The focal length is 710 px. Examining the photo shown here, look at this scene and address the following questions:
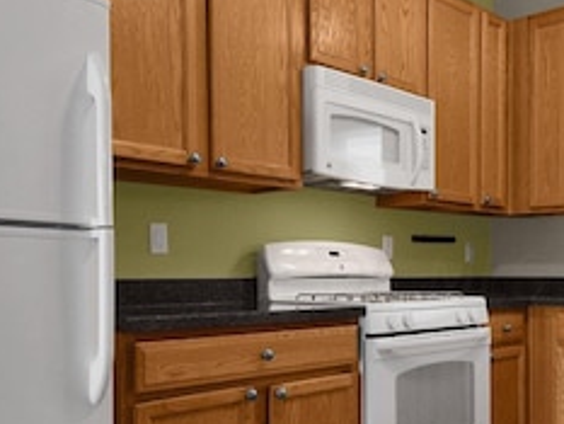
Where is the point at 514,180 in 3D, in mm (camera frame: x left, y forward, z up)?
(-1302, 3861, 174)

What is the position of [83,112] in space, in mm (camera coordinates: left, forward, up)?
(431, 1727, 215)

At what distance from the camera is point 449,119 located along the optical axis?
3552 mm

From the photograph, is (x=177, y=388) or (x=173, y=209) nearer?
(x=177, y=388)

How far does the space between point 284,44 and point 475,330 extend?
1422mm

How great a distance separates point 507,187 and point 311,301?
1486mm

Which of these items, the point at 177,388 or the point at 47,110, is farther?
the point at 177,388

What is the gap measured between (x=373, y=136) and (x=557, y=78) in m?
1.25

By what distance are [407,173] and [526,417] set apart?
1.36 meters

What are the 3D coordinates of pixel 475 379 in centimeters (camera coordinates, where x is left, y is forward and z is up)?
(-86, 301, -74)

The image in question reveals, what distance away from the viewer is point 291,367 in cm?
238

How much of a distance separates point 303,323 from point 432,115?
55.3 inches

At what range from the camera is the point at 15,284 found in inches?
63.0

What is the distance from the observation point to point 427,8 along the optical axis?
136 inches

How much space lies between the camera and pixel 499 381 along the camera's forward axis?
3.21 m

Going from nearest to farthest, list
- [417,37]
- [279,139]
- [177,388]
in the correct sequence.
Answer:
[177,388]
[279,139]
[417,37]

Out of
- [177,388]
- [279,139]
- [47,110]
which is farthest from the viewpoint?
[279,139]

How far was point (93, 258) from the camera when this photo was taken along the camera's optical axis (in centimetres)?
170

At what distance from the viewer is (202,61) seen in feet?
8.44

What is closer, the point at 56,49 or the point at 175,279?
the point at 56,49

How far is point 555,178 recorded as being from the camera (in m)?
3.64

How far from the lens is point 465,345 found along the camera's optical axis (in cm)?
296

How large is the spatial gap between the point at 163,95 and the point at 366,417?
1327 millimetres
